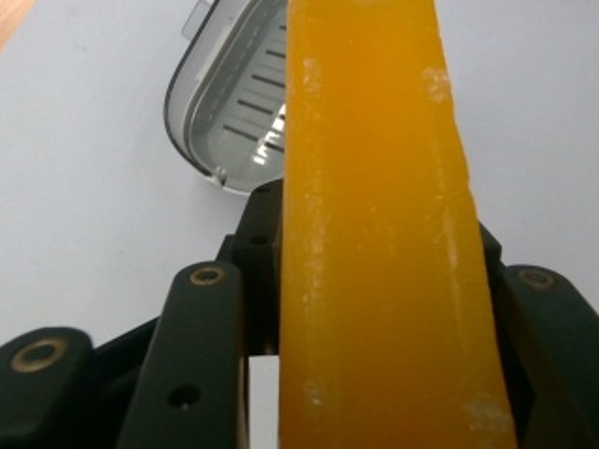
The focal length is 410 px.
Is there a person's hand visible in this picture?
No, there is no hand in view.
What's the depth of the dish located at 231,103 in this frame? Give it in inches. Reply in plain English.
The depth is 9.0 in.
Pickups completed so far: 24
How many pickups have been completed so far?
24 pickups
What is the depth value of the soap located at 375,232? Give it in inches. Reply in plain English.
Its depth is about 2.9 in.
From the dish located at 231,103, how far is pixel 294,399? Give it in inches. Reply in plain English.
Straight line: 7.6 in.
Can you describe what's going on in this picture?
A black robotic gripper is around a long orange-yellow bar, with a clear-rimmed grey container with a slotted base on a pale surface behind it.
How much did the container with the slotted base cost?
Can't tell from a photo.
